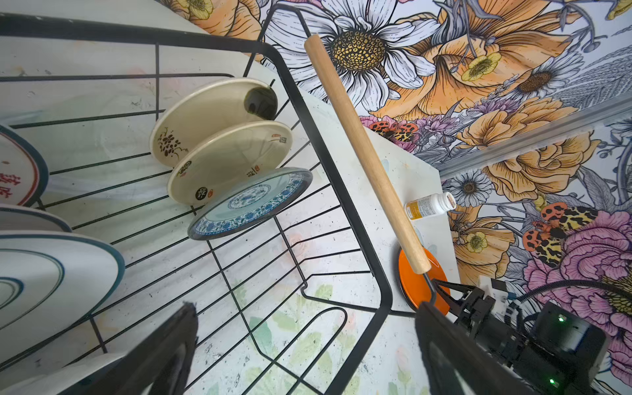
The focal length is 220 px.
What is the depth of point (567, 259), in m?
0.536
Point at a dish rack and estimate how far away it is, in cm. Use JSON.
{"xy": [229, 303], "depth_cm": 28.9}
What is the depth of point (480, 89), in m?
0.495
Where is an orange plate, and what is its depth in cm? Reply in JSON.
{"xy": [415, 288], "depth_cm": 50.5}
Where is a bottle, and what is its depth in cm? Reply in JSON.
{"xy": [437, 203], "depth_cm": 51.7}
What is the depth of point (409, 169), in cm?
66.3
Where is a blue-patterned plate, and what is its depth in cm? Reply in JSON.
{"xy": [251, 203], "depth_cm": 28.6}
